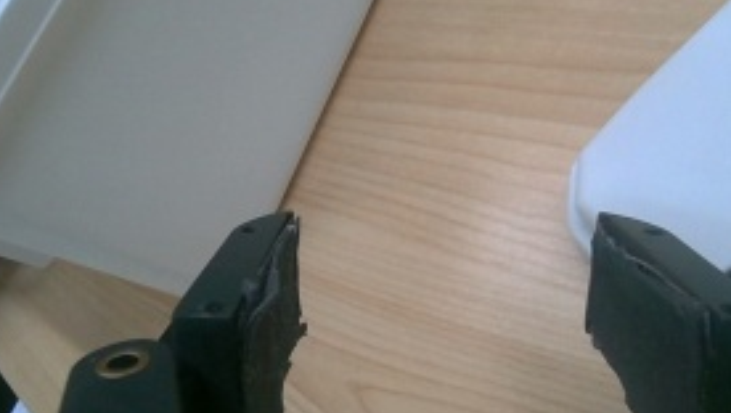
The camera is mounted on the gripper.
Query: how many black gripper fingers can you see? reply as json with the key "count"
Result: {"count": 2}
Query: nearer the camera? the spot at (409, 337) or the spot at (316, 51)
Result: spot at (409, 337)
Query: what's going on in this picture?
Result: a black two-fingered gripper is open over a light wood-grain surface, with a pale grey object on the left and a smooth white one on the right.
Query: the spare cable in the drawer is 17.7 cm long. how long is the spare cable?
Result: 17.7 cm
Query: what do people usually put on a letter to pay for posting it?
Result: a postage stamp
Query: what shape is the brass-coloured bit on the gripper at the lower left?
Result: it's a round ring with a hole in the middle.
